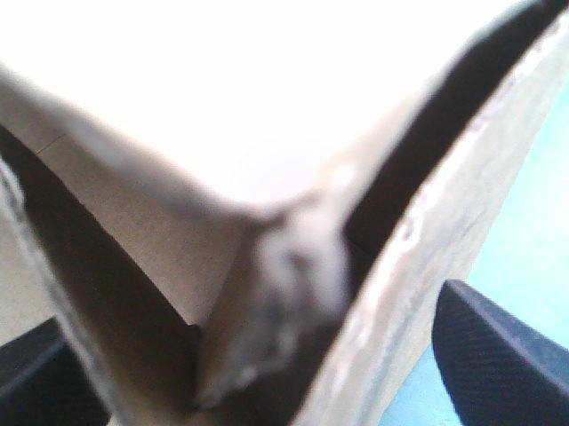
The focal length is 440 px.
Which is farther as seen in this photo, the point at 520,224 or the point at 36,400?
the point at 520,224

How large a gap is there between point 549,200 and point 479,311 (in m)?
0.18

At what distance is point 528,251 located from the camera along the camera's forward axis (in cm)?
23.3

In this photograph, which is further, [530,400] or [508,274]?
[508,274]

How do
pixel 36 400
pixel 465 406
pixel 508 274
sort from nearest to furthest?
pixel 36 400, pixel 465 406, pixel 508 274

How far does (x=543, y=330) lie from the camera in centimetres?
21.1

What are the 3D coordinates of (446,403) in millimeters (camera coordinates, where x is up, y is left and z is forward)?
(-93, -72, 196)

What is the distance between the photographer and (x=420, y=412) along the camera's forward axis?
19.4 centimetres

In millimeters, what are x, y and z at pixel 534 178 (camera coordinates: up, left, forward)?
(8, -145, 256)

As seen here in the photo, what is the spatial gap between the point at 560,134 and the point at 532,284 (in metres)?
0.11

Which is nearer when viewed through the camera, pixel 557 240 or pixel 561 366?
pixel 561 366

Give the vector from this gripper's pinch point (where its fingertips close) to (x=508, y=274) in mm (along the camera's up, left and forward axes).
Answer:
(-10, -114, 105)

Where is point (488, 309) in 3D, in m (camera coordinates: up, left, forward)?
(-0.027, -0.046, 0.101)

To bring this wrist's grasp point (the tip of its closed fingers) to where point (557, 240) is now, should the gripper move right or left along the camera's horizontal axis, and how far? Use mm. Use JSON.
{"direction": "right", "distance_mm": 144}

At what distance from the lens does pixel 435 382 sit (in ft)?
0.66

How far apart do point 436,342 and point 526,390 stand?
40mm

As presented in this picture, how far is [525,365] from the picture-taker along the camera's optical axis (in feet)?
0.26

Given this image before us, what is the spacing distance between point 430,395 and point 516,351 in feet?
0.43

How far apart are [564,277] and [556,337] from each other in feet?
0.11

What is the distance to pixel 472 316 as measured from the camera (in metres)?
0.10

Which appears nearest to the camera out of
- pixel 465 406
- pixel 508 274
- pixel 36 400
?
pixel 36 400

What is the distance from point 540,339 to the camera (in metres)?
0.09

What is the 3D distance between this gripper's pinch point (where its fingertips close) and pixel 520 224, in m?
0.18

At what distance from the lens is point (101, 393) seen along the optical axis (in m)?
0.10

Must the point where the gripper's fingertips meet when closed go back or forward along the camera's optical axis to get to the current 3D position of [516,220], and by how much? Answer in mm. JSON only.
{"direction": "forward", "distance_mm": 121}

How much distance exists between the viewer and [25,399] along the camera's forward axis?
0.07 meters

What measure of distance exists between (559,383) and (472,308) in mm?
29
